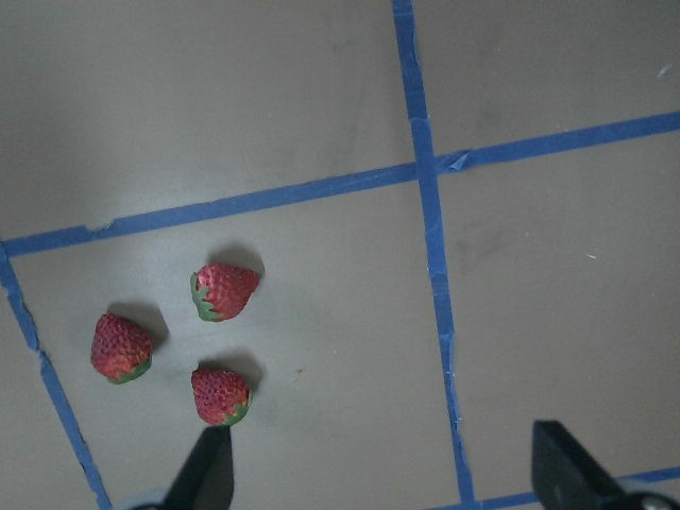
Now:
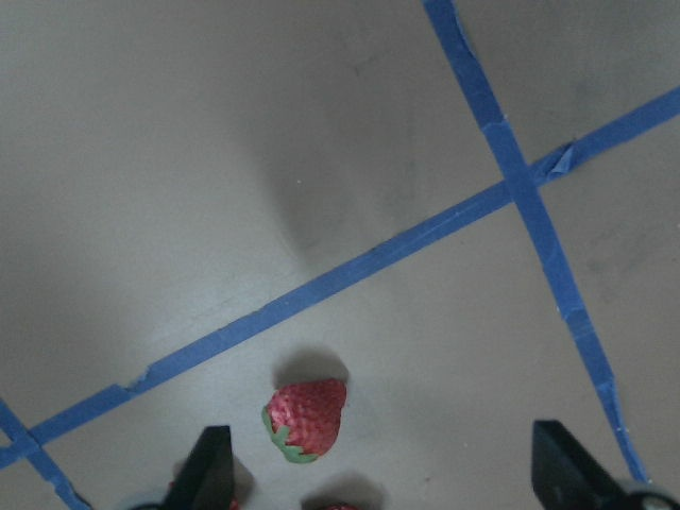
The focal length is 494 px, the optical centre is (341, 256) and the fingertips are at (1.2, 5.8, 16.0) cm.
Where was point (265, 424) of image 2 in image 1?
[190, 285]
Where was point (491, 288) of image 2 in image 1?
[385, 238]
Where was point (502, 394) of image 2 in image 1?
[371, 320]
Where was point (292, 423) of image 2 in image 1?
[212, 286]
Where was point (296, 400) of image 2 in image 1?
[220, 272]
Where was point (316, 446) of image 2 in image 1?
[224, 309]
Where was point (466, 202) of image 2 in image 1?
[385, 169]
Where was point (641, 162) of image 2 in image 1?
[512, 180]
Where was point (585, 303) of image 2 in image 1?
[448, 270]
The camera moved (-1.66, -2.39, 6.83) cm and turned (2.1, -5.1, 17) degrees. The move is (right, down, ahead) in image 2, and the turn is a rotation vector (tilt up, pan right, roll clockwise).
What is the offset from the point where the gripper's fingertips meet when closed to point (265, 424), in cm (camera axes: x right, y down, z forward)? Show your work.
In image 1: (190, 285)
Lens distortion: small
With the camera's turn undone = (190, 285) rotated by (-2.1, 5.1, -17) degrees = (253, 338)
Shift in y = 338 - 424 = -86 px
Pixels from centre = 338 - 256 = 82 px
Depth = (focal length * move down - pixels from centre * move ahead) / shift = (494 * (-2.39) - 82 * 6.83) / (-86) = (-1180.66 - 560.06) / (-86) = -1740.72 / (-86) = 20.2 cm
Right of the camera = (x - centre x) * depth / focal length = (265 - 341) * 20.2 / 494 = -3.1 cm
Down from the camera = (y - centre y) * depth / focal length = (424 - 256) * 20.2 / 494 = 6.9 cm
Offset = (right, down, depth) - fingertips = (-3.1, 6.9, 20.2) - (1.2, 5.8, 16.0) = (-4.3, 1.1, 4.2) cm
Would closing now pinch that exact spot? no
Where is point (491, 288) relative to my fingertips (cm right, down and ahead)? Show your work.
In image 1: (385, 238)
Lens distortion: small
With the camera's turn undone = (385, 238) rotated by (-2.1, 5.1, -17) degrees = (424, 237)
Shift in x = 424 - 491 = -67 px
Pixels from centre = 424 - 341 = 83 px
Depth = (focal length * move right - pixels from centre * move ahead) / shift = (494 * (-1.66) - 83 * 6.83) / (-67) = (-820.04 - 566.89) / (-67) = -1386.93 / (-67) = 20.7 cm
Right of the camera = (x - centre x) * depth / focal length = (491 - 341) * 20.7 / 494 = 6.3 cm
Down from the camera = (y - centre y) * depth / focal length = (288 - 256) * 20.7 / 494 = 1.3 cm
Offset = (right, down, depth) - fingertips = (6.3, 1.3, 20.7) - (1.2, 5.8, 16.0) = (5.1, -4.5, 4.7) cm
Would closing now pinch that exact spot? no
